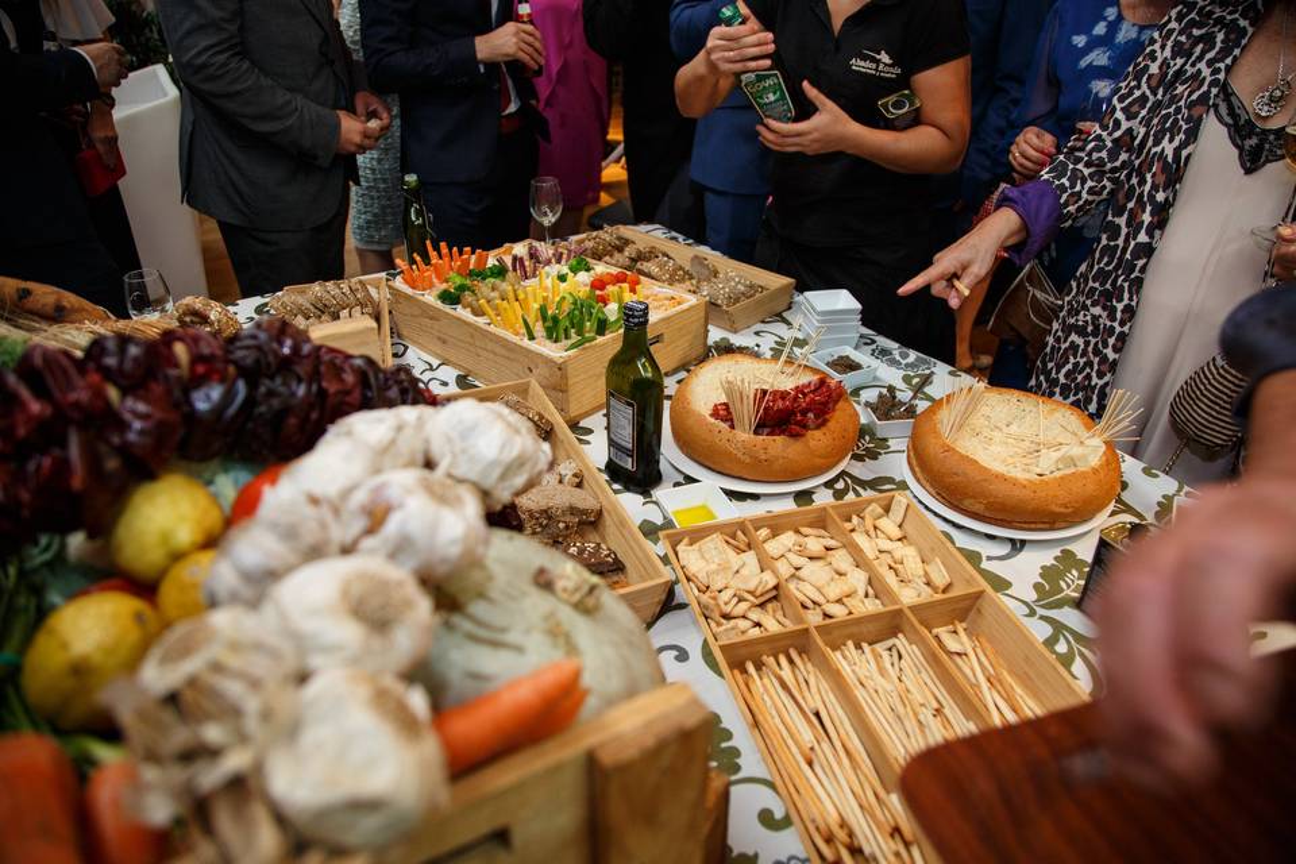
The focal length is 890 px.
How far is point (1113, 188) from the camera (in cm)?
162.1
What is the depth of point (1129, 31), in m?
1.799
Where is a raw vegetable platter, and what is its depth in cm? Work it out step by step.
Pixel: (539, 293)
Endpoints: (398, 277), (695, 301)
Size in pixels = sqrt((695 - 398)^2 + (301 - 277)^2) = 298 px
Real size: about 54.5 cm
Depth = focal length * real size / size in pixels = 890 * 54.5 / 298 = 162.8 cm
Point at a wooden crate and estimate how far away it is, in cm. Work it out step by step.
Pixel: (535, 361)
Endpoints: (402, 336), (699, 358)
Size in pixels = sqrt((699 - 402)^2 + (358 - 336)^2) = 298 px
Real size: about 49.9 cm
Depth = focal length * real size / size in pixels = 890 * 49.9 / 298 = 149.0 cm
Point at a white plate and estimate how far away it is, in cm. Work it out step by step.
Pixel: (996, 528)
Endpoints: (910, 490), (1096, 528)
Size in pixels = sqrt((1096 - 910)^2 + (528 - 490)^2) = 190 px
Real size: about 25.4 cm
Depth = focal length * real size / size in pixels = 890 * 25.4 / 190 = 119.0 cm
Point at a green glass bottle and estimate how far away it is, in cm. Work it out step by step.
Pixel: (635, 405)
Endpoints: (635, 300), (635, 490)
Size in pixels = 490 - 300 = 190 px
Real size: about 25.7 cm
Depth = focal length * real size / size in pixels = 890 * 25.7 / 190 = 120.4 cm
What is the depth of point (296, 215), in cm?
211.7
